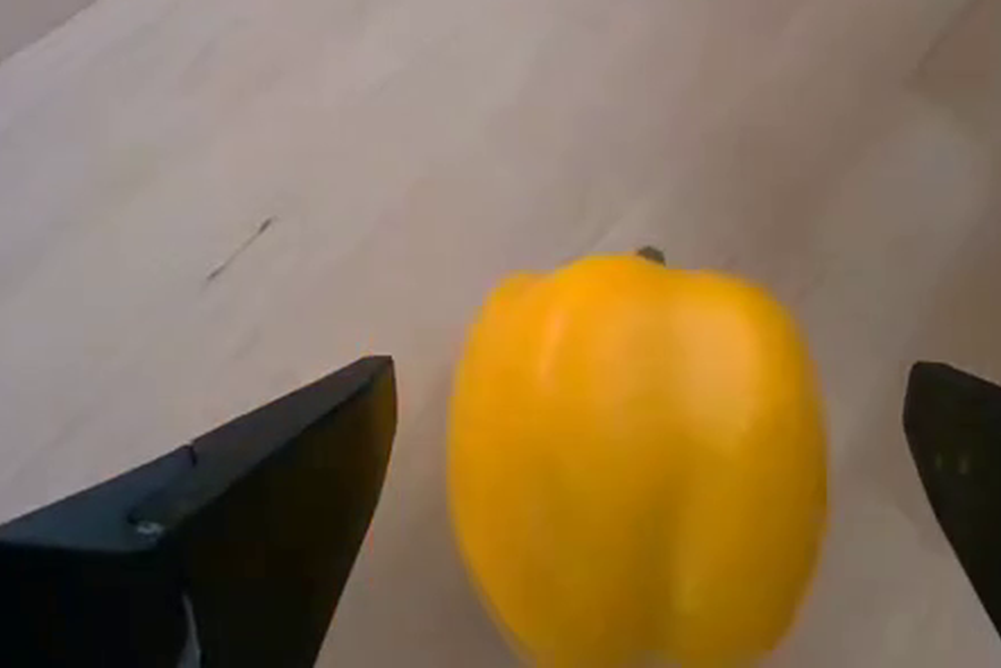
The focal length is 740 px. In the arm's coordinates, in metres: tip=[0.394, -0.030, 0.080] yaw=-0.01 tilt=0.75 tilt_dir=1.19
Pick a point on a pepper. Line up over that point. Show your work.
Pepper: at (637, 454)
Going straight down, the gripper lands at: (579, 417)
Gap right in the image ~ 0.010 m
Gap up in the image ~ -0.006 m
Image right, in the arm's axes = (cos(yaw), sin(yaw)) = (cos(-0.01), sin(-0.01)) = (1.000, -0.010)
Image up, in the arm's axes = (-sin(yaw), cos(yaw)) = (0.010, 1.000)
Move = gap right * image right + gap up * image up = 0.010 * (1.000, -0.010) + (-0.006) * (0.010, 1.000) = (0.010, -0.006) m
New position = tip + move = (0.394, -0.030) + (0.010, -0.006) = (0.404, -0.036) m
Length of the move = sqrt(0.010**2 + (-0.006)**2) = 0.012 m
Lined up before the move (within 0.02 m)? 0.012 < 0.02, so yes
